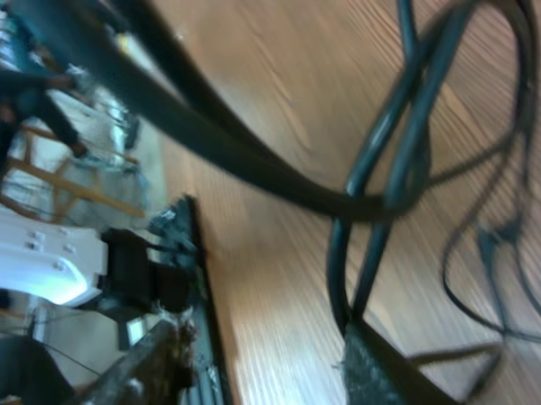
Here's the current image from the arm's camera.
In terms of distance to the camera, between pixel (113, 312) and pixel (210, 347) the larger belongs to pixel (210, 347).
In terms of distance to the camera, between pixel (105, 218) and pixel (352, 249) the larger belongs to pixel (105, 218).
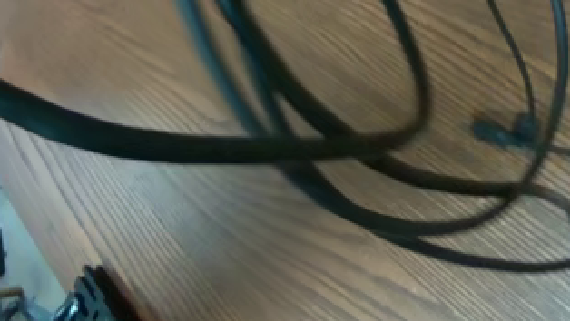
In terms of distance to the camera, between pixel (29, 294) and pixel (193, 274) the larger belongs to pixel (29, 294).
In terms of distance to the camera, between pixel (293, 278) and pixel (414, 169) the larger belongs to pixel (293, 278).
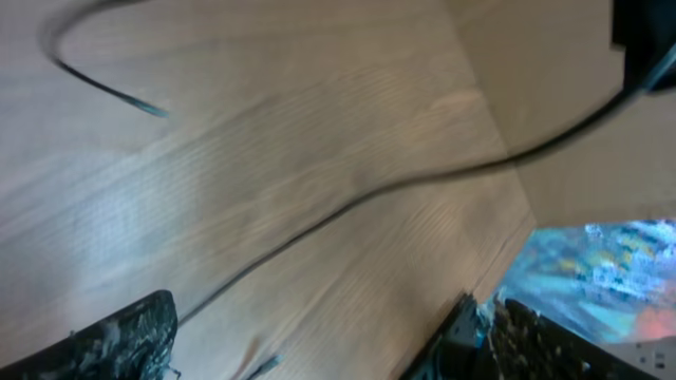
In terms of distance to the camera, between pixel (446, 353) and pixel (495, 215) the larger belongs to pixel (495, 215).
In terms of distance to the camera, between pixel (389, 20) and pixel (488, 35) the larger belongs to pixel (488, 35).
